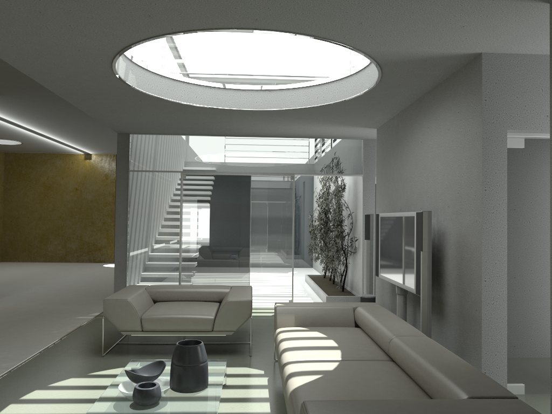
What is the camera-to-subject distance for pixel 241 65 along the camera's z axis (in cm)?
496

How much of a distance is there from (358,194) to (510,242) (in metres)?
4.20

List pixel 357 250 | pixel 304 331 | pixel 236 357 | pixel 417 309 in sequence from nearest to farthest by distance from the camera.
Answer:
pixel 304 331, pixel 236 357, pixel 417 309, pixel 357 250

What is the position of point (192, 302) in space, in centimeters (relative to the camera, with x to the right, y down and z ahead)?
(-95, 108, 540)

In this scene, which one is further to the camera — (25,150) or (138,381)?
(25,150)

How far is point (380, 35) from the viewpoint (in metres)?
3.41

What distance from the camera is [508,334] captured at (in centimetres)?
385

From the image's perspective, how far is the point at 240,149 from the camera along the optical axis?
299 inches

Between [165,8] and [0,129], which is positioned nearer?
[165,8]

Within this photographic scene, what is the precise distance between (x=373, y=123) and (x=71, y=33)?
13.6 feet

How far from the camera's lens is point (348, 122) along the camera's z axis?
21.2 ft

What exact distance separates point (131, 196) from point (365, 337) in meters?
4.82

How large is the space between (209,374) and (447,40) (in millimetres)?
3036

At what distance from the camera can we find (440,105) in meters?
4.55

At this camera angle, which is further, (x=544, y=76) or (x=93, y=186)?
(x=93, y=186)

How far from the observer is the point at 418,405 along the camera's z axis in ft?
6.81

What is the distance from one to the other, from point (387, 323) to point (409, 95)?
8.25 feet

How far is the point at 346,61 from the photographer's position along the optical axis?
15.8 feet

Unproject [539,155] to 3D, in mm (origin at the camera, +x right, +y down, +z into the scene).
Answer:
(2149, -420, 3901)

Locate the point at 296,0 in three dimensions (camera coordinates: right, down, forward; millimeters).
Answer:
(125, -1245, 2879)

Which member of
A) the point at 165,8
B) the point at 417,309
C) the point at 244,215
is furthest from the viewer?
the point at 244,215

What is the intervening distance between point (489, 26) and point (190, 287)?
3999 mm

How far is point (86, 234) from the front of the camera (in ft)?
47.4
